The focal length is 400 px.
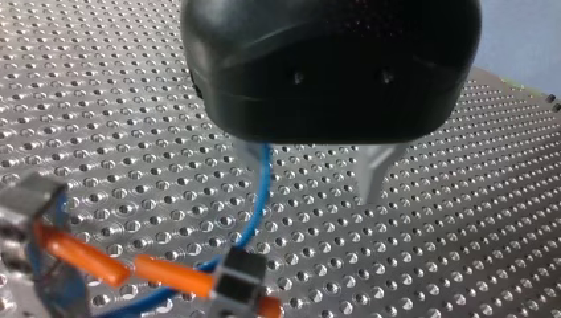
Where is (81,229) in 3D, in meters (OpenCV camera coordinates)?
(-0.118, 0.036, 0.236)

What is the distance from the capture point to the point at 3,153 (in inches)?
10.38

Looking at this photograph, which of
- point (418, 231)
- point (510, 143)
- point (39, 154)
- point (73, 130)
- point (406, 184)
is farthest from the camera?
point (510, 143)

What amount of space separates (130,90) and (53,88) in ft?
0.19

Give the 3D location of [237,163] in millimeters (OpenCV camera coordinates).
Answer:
(-37, -3, 317)

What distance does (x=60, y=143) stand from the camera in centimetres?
28.1

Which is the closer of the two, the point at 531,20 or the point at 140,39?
the point at 140,39

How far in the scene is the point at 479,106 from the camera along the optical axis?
54.1 cm

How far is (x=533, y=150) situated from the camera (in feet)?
1.61

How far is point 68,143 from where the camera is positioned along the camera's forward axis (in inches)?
11.08

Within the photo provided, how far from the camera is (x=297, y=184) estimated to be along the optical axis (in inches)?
12.64

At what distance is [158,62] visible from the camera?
1.279 feet

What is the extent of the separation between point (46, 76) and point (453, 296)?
354 mm

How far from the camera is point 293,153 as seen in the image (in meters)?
0.35

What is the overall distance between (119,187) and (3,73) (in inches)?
5.91

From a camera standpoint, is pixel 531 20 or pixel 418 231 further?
pixel 531 20

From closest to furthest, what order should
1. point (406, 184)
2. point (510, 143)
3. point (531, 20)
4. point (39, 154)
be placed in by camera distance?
1. point (39, 154)
2. point (406, 184)
3. point (510, 143)
4. point (531, 20)

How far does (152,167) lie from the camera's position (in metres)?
0.29

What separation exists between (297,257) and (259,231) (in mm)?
31

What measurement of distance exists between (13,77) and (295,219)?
9.84 inches

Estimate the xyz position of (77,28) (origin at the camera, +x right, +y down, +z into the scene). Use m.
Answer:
(-0.201, -0.136, 0.394)

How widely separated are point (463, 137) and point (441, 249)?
200 mm

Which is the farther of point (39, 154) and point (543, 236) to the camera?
point (543, 236)
